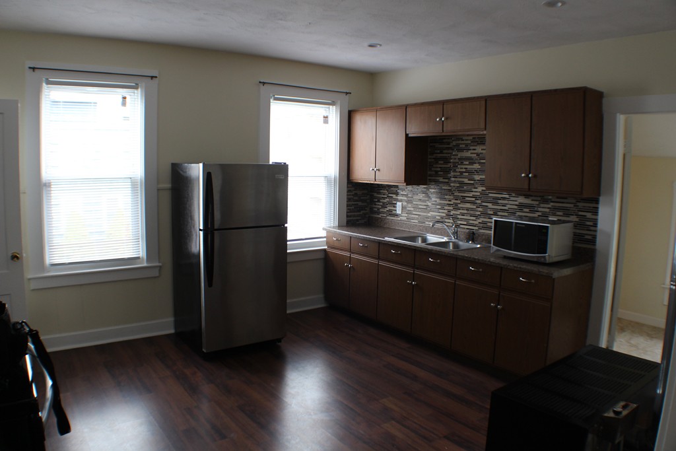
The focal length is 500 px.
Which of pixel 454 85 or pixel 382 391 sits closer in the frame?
pixel 382 391

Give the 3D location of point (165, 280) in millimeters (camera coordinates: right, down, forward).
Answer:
(-1488, 472, 4348)

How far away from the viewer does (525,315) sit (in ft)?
11.2

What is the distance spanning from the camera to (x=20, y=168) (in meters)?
3.71

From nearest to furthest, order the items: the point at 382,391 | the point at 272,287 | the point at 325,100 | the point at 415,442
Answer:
the point at 415,442, the point at 382,391, the point at 272,287, the point at 325,100

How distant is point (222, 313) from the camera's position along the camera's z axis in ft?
12.7

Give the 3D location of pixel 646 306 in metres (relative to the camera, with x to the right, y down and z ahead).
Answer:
(2.95, 0.78, 4.82)

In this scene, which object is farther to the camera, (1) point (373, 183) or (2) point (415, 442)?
(1) point (373, 183)

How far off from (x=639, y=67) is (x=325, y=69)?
2.74 meters

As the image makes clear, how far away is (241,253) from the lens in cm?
389

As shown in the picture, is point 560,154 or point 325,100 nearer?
point 560,154

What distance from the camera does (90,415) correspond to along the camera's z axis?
2.98 meters

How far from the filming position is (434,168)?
4742 mm

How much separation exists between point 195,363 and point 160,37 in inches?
98.4

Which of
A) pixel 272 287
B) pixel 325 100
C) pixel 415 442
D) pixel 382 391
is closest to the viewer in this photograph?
pixel 415 442

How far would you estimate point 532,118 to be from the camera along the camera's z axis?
11.7 feet

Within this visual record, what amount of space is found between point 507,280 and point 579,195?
0.74 m

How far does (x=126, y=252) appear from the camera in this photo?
4.19 meters

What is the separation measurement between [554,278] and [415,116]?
192cm

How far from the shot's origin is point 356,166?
16.9ft

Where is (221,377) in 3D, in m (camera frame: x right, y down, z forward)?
(-0.82, 1.07, 3.56)

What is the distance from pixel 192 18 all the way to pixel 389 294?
264 centimetres

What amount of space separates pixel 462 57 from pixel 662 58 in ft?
5.01
